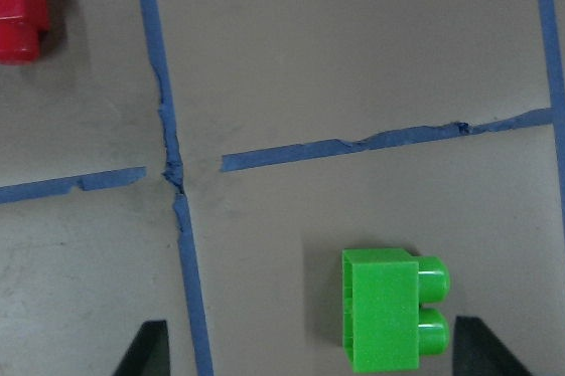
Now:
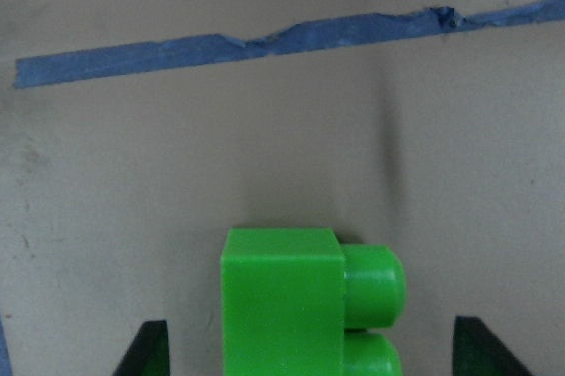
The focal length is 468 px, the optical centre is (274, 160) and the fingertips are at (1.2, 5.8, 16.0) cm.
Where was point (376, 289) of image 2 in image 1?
[433, 280]
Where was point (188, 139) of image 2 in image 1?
[319, 197]
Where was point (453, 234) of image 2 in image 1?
[471, 249]
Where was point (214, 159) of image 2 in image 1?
[334, 208]
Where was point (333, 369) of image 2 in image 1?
[413, 325]
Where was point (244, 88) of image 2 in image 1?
[351, 168]
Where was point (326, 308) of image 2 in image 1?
[409, 291]
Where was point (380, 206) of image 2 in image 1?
[429, 233]
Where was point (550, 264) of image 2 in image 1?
[528, 266]
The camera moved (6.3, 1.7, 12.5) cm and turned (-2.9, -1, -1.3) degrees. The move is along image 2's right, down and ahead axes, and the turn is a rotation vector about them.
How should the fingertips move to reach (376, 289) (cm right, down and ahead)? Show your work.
Match in image 1: (433, 280)
Lens distortion: small
Corrected for the turn = (433, 280) rotated by (2.9, 1, 1.3) degrees = (438, 259)
Disparity in x = 438 - 376 = 62 px
Pixels from centre = 438 - 274 = 164 px
Depth = (focal length · move right - pixels from centre · move ahead) / disparity = (468 · 6.3 - 164 · 12.5) / 62 = (2948.4 - 2050) / 62 = 898.4 / 62 = 14.5 cm
Right of the camera = (x - centre x) · depth / focal length = (376 - 274) · 14.5 / 468 = 3.2 cm
Down from the camera = (y - centre y) · depth / focal length = (289 - 160) · 14.5 / 468 = 4.0 cm
Offset = (right, down, depth) - fingertips = (3.2, 4.0, 14.5) - (1.2, 5.8, 16.0) = (2.0, -1.8, -1.5) cm
If I closed now, would that point be between the fingertips? no
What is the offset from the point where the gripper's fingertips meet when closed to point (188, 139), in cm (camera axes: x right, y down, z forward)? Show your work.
Match in image 1: (319, 197)
Lens distortion: small
Corrected for the turn = (319, 197) rotated by (2.9, 1, 1.3) degrees = (327, 174)
Disparity in x = 327 - 188 = 139 px
Pixels from centre = 327 - 274 = 53 px
Depth = (focal length · move right - pixels from centre · move ahead) / disparity = (468 · 6.3 - 53 · 12.5) / 139 = (2948.4 - 662.5) / 139 = 2285.9 / 139 = 16.4 cm
Right of the camera = (x - centre x) · depth / focal length = (188 - 274) · 16.4 / 468 = -3.0 cm
Down from the camera = (y - centre y) · depth / focal length = (139 - 160) · 16.4 / 468 = -0.7 cm
Offset = (right, down, depth) - fingertips = (-3.0, -0.7, 16.4) - (1.2, 5.8, 16.0) = (-4.2, -6.5, 0.4) cm
If I closed now, would that point be between the fingertips? no
